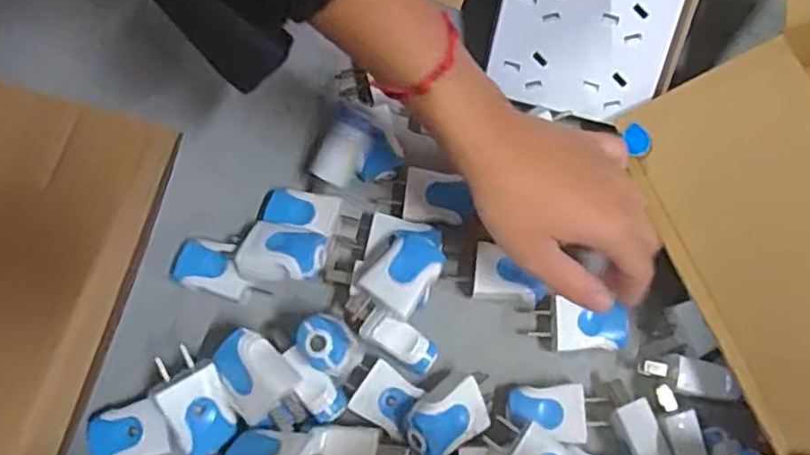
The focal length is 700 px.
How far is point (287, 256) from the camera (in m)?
0.384
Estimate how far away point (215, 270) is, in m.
0.395
